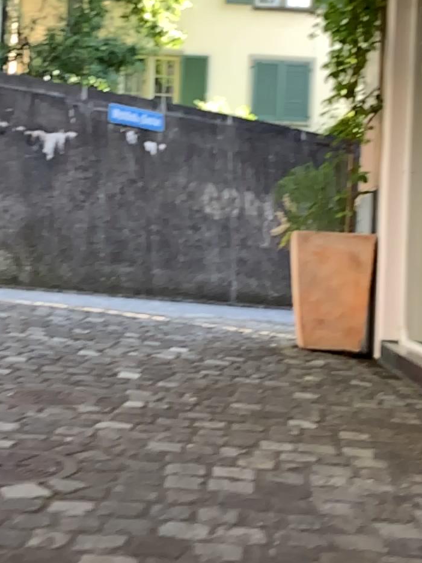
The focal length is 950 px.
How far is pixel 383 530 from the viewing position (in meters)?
1.81

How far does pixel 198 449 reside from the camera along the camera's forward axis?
7.80 feet

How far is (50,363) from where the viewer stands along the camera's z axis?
3.56 meters

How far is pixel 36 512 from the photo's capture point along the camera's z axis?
71.3 inches

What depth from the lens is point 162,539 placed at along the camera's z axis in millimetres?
1700

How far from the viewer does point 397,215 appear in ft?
16.2

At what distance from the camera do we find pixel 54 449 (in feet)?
7.52

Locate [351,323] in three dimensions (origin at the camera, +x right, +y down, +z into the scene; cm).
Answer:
(74, 21, 501)

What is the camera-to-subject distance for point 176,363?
3725 millimetres

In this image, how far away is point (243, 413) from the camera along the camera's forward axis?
2.86m
